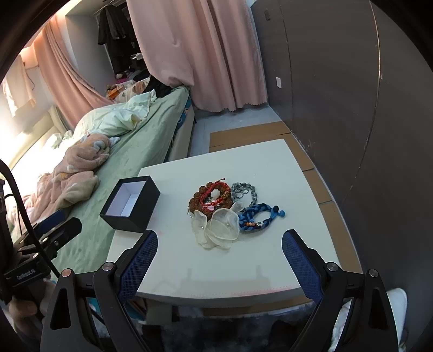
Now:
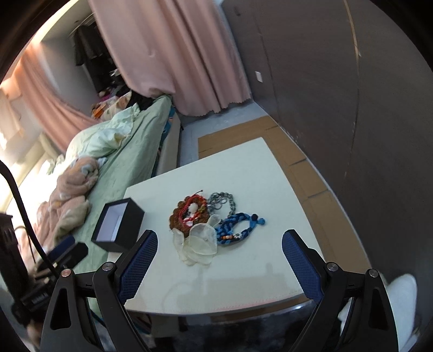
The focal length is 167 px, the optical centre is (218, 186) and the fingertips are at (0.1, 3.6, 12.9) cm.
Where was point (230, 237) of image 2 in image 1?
[252, 224]
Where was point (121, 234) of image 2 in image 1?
[136, 211]
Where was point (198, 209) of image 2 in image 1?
[220, 195]
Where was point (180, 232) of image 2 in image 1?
[203, 214]
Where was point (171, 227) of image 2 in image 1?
[192, 210]
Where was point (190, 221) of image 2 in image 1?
[212, 206]
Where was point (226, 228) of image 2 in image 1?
[248, 216]
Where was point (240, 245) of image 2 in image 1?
[260, 233]
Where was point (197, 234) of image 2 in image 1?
[219, 219]
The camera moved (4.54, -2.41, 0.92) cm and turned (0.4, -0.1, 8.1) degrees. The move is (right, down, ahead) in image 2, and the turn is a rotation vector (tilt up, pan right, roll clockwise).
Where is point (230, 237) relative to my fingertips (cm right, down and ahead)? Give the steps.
In image 1: (252, 224)
Lens distortion: too large to triangulate
Estimated depth ≈ 24.5 cm
Right of the camera ≈ 1.7 cm
Down from the camera ≈ 7.8 cm
Offset = (right, down, depth) − fingertips = (1.7, 7.8, 24.5) − (0.1, 3.6, 12.9) = (1.6, 4.2, 11.6) cm
Between the fingers? no
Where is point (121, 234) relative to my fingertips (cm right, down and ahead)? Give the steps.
In image 1: (136, 211)
Lens distortion: too large to triangulate
Estimated depth ≈ 28.3 cm
Right of the camera ≈ -19.3 cm
Down from the camera ≈ 9.6 cm
Offset = (right, down, depth) − fingertips = (-19.3, 9.6, 28.3) − (0.1, 3.6, 12.9) = (-19.4, 6.0, 15.4) cm
Between the fingers? no
